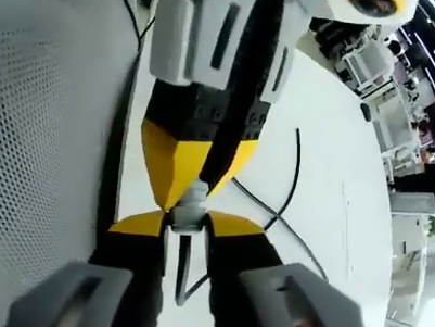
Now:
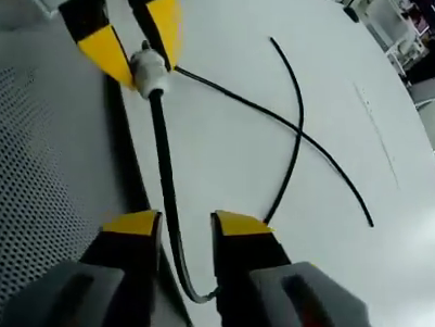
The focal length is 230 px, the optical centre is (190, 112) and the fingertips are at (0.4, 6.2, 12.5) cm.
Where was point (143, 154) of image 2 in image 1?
[131, 177]
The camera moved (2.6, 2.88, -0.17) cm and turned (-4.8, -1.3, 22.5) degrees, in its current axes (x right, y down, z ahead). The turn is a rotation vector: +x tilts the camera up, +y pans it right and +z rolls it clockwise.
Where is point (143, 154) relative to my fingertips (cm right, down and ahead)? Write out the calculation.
Same point in image 1: (131, 177)
Lens distortion: too large to triangulate
Estimated depth ≈ 26.2 cm
Right of the camera ≈ -5.5 cm
Down from the camera ≈ 5.0 cm
From the fingertips = (right, down, depth) − fingertips = (-5.5, 5.0, 26.2) − (0.4, 6.2, 12.5) = (-5.9, -1.2, 13.7) cm
Would the fingertips close on that exact spot? no
